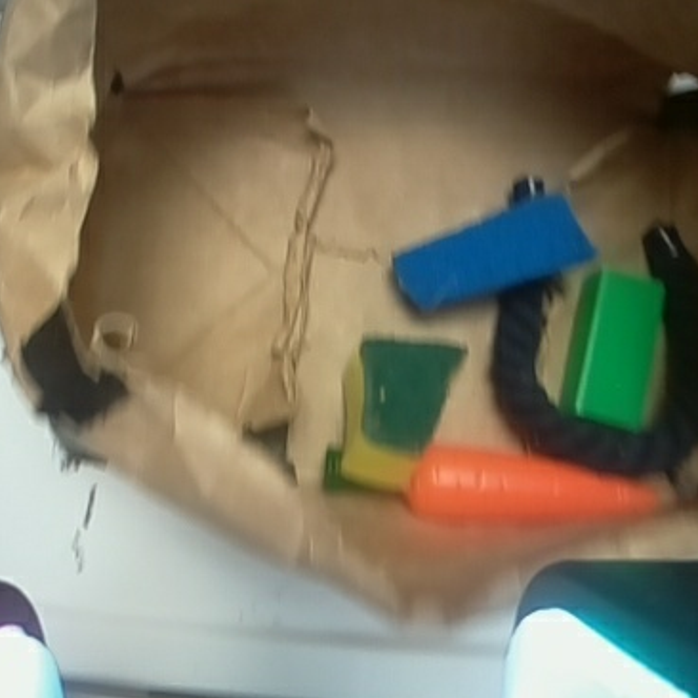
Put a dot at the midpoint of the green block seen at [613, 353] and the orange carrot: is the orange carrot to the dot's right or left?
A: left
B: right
A
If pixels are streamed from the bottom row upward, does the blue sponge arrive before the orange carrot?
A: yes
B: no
B
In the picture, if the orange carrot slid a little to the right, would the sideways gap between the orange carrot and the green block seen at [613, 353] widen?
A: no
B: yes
A
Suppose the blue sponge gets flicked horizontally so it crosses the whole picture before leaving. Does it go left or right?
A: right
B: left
B
